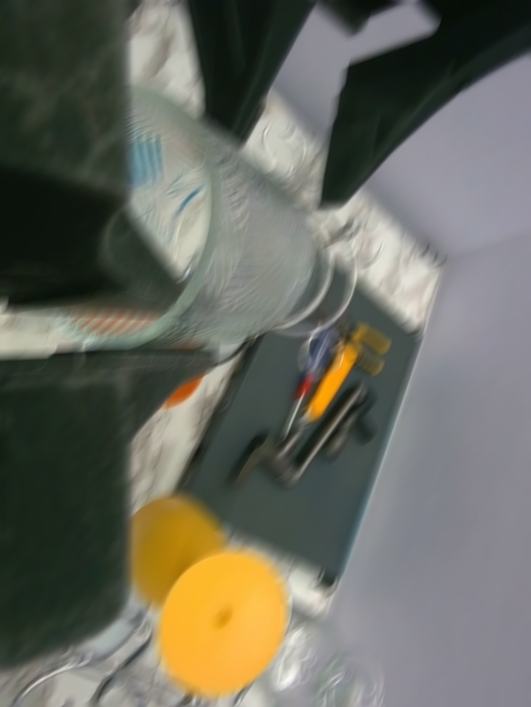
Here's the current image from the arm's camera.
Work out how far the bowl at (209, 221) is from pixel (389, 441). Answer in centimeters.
Roughly 74.9 cm
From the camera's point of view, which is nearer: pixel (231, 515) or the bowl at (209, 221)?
The bowl at (209, 221)
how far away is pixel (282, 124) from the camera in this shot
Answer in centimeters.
Roughly 73.6 cm
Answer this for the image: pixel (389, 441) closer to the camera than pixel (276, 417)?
No
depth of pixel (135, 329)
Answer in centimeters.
Roughly 11.6 cm
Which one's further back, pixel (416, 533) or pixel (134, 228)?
Pixel (416, 533)
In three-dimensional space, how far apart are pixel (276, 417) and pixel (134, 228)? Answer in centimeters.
Roughly 54.6 cm
